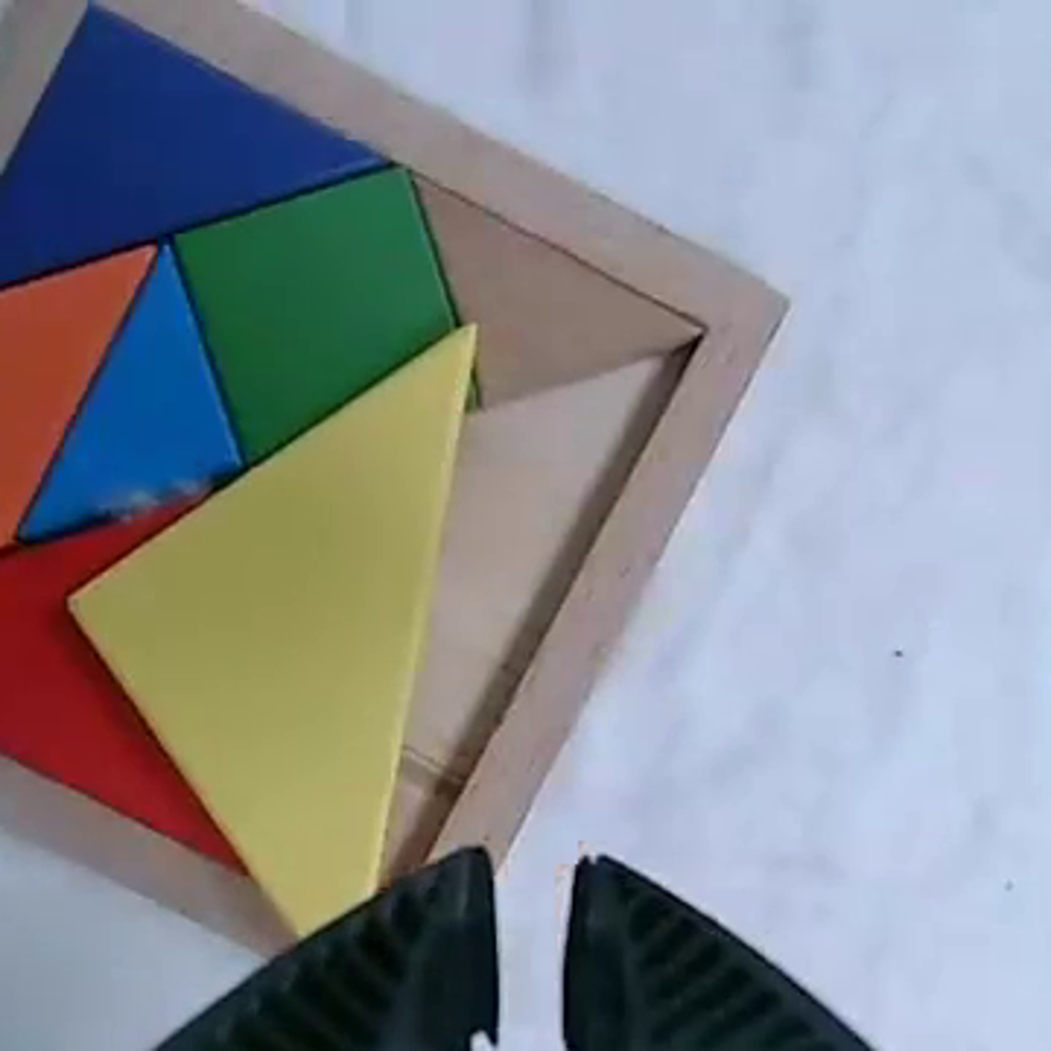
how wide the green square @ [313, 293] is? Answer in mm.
The span of the green square @ [313, 293] from edge to edge is 35 mm.
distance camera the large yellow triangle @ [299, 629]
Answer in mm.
In this image, the depth of the large yellow triangle @ [299, 629] is roughly 192 mm.
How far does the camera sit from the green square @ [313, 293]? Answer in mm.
From the lens, the green square @ [313, 293] is about 191 mm away.
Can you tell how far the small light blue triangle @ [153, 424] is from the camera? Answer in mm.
The distance between the lens and the small light blue triangle @ [153, 424] is 189 mm.
